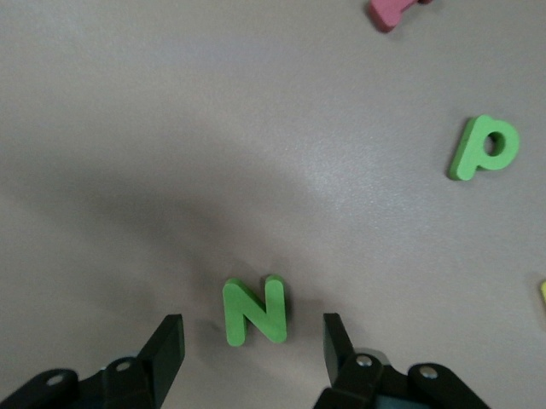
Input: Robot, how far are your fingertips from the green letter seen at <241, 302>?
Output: 16 millimetres
